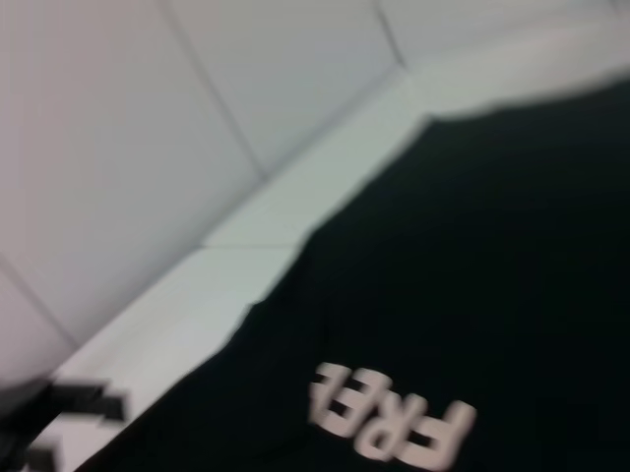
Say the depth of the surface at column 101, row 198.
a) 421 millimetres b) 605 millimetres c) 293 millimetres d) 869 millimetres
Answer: d
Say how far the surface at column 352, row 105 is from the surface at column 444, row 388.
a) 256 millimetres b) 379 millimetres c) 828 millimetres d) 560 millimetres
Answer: c
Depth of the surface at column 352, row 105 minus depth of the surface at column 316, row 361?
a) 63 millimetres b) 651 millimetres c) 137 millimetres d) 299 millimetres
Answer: b
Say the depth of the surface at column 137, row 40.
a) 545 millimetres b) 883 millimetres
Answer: b
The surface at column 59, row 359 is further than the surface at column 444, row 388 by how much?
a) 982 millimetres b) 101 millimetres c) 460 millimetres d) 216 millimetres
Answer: c
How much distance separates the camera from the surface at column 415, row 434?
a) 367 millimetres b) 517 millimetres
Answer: a
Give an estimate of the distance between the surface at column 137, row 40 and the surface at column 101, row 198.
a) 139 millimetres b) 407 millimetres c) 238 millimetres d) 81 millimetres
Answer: c
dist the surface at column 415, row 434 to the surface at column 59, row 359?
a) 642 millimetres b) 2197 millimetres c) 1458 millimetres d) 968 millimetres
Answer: a
